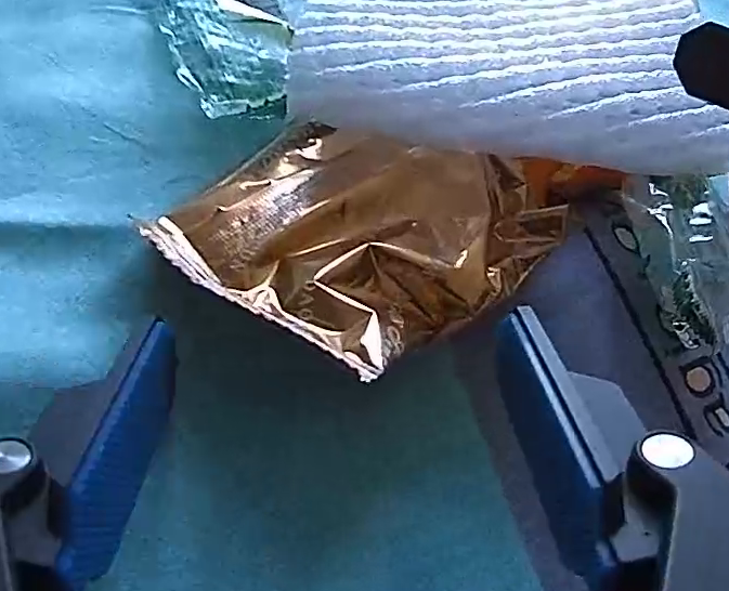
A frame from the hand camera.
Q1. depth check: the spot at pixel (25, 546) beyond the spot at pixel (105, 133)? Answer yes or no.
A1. No

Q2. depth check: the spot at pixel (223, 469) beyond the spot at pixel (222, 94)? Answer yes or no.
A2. No

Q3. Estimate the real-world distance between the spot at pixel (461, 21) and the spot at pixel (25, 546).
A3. Estimated: 140 millimetres.

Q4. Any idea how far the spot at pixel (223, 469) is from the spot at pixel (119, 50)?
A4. Roughly 118 millimetres.

